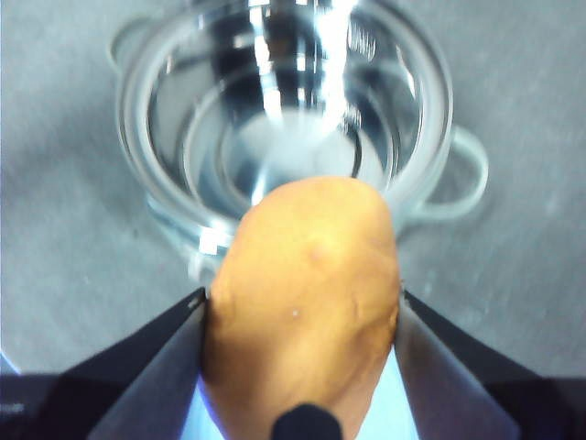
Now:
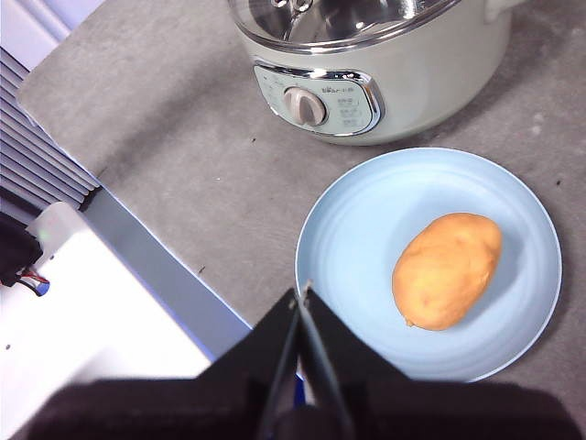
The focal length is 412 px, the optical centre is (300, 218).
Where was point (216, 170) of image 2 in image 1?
[84, 268]
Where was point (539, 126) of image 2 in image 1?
[428, 284]
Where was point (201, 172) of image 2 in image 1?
[64, 267]
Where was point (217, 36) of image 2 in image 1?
[96, 69]
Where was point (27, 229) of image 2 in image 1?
out of view
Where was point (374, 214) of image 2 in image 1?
hidden
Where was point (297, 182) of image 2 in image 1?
hidden
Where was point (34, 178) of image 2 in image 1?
out of view
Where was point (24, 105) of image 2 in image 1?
out of view
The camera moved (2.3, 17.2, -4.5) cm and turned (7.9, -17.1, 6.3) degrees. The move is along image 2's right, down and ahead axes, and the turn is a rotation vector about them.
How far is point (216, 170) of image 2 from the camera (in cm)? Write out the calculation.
Match in image 1: (84, 268)
Lens distortion: small
Without the rotation = (84, 268) rotated by (-7.9, 17.1, -6.3) degrees = (228, 335)
Parallax in y = 335 - 170 = 165 px
Pixels from centre = 335 - 218 = 117 px
Depth = (focal length * move down - pixels from centre * move ahead) / parallax = (412 * 17.2 - 117 * (-4.5)) / 165 = (7086.4 - (-526.5)) / 165 = 7612.9 / 165 = 46.1 cm
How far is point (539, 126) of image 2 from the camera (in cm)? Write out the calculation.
Match in image 1: (428, 284)
Lens distortion: small
Without the rotation = (428, 284) rotated by (-7.9, 17.1, -6.3) degrees = (601, 335)
Parallax in y = 335 - 126 = 209 px
Pixels from centre = 335 - 218 = 117 px
Depth = (focal length * move down - pixels from centre * move ahead) / parallax = (412 * 17.2 - 117 * (-4.5)) / 209 = (7086.4 - (-526.5)) / 209 = 7612.9 / 209 = 36.4 cm
